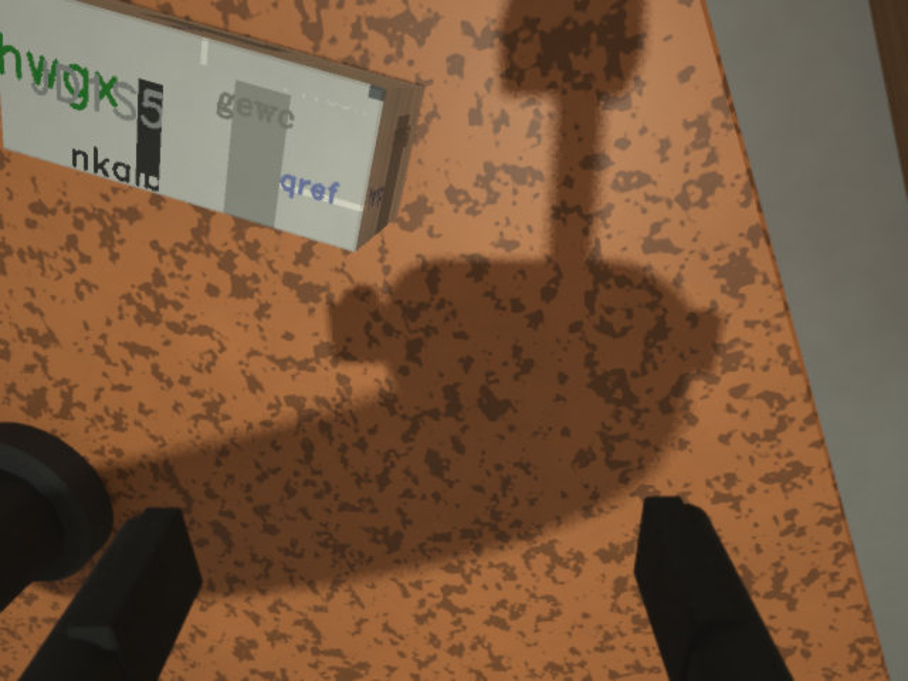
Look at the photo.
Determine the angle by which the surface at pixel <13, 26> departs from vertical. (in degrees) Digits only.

90

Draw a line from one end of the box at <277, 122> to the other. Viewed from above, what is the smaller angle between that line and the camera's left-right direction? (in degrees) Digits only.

14

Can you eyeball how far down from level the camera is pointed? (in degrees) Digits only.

65

